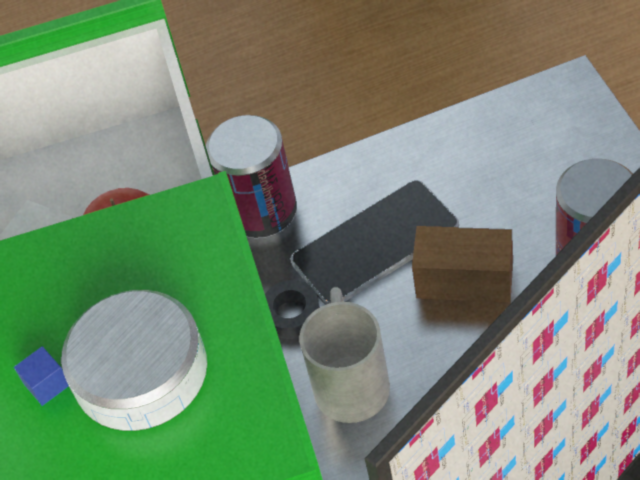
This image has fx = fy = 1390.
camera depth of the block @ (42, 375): 0.86 metres
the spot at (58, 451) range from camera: 0.85 metres
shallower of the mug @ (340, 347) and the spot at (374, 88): the mug @ (340, 347)
